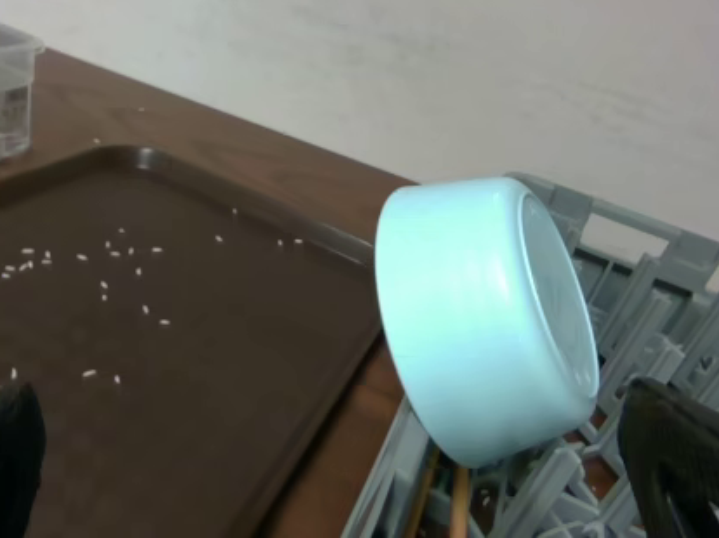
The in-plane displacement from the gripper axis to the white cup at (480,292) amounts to 48 mm to the right and 27 mm down.
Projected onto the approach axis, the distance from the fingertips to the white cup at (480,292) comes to 88 mm.
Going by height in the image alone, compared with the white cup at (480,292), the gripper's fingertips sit lower.
